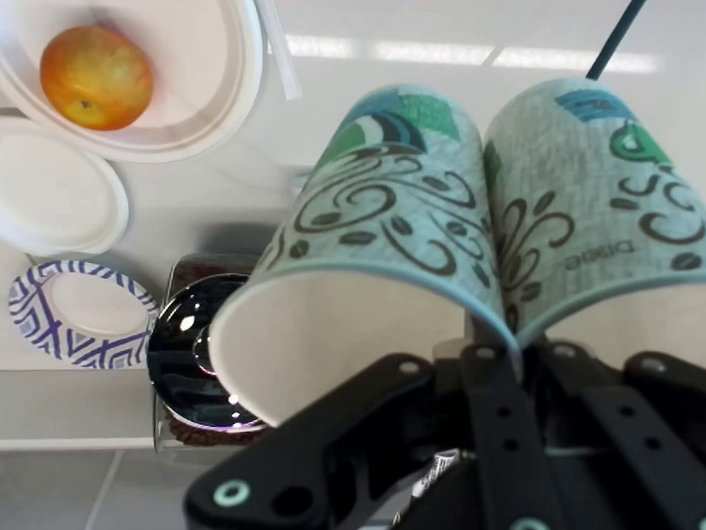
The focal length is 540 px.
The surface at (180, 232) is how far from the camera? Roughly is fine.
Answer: 57 centimetres.
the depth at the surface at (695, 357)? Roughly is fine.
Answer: 15 centimetres.
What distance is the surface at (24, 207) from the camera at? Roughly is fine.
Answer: 56 centimetres.
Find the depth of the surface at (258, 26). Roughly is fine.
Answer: 44 centimetres.
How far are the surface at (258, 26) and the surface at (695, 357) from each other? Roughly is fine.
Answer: 40 centimetres.
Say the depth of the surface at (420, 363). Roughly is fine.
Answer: 12 centimetres.
